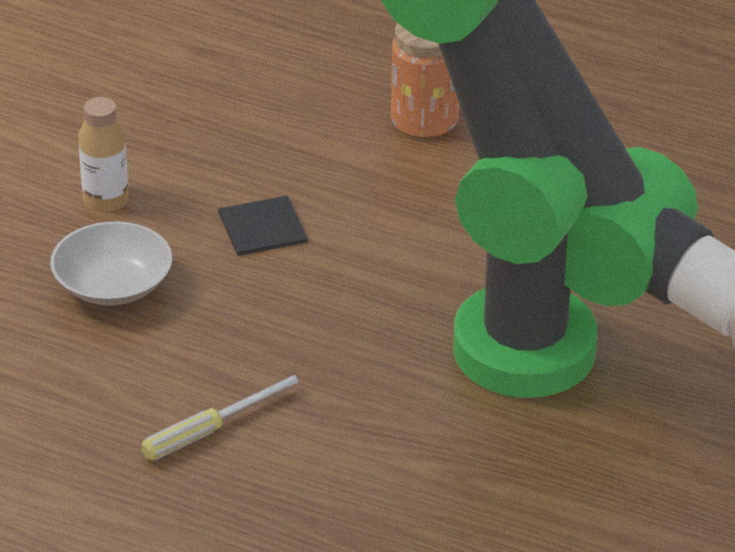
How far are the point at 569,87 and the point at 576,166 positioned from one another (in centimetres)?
7.0

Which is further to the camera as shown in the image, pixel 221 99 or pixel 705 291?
pixel 221 99

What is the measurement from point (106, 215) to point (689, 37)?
2.137ft

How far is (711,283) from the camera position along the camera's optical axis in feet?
7.832

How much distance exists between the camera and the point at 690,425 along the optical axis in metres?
2.466

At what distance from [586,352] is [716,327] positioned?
138 mm

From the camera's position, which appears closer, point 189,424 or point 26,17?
point 189,424

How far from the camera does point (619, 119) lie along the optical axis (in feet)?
9.217

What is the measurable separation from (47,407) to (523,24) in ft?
1.780

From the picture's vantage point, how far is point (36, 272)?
103.17 inches

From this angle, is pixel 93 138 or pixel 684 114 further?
pixel 684 114

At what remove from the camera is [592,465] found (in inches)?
95.49

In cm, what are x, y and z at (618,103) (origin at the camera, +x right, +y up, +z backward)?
(25.0, 17.2, -283.0)

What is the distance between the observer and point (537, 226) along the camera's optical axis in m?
2.368

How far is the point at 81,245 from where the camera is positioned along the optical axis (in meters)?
2.622

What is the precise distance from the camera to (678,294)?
94.76 inches

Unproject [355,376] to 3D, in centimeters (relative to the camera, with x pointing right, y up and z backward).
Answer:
(-1.1, -8.9, -251.2)
